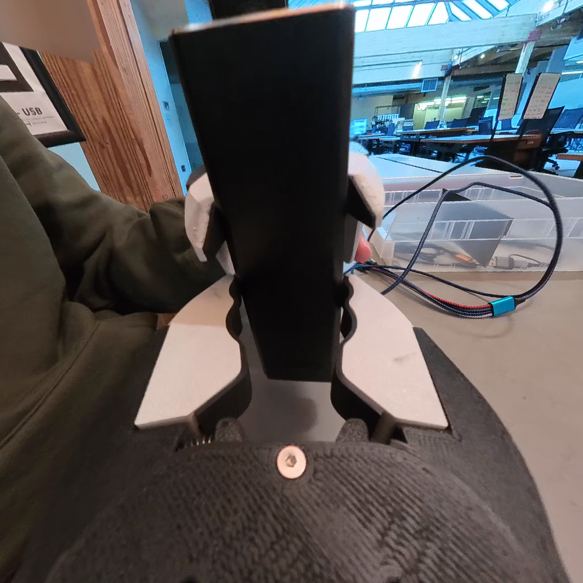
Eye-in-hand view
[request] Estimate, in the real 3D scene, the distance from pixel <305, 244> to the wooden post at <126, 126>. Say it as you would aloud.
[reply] eight hundred eight millimetres
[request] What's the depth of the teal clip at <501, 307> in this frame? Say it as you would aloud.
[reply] two hundred sixty-three millimetres
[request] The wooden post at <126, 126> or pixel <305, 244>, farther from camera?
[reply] the wooden post at <126, 126>
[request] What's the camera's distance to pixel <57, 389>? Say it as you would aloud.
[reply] one hundred eighty millimetres
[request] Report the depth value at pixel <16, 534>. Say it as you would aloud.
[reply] one hundred forty-seven millimetres
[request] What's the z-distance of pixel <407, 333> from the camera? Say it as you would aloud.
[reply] eighty-eight millimetres
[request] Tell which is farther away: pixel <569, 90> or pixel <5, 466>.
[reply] pixel <569, 90>
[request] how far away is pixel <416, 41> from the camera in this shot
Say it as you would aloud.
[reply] four thousand eight hundred ninety-one millimetres
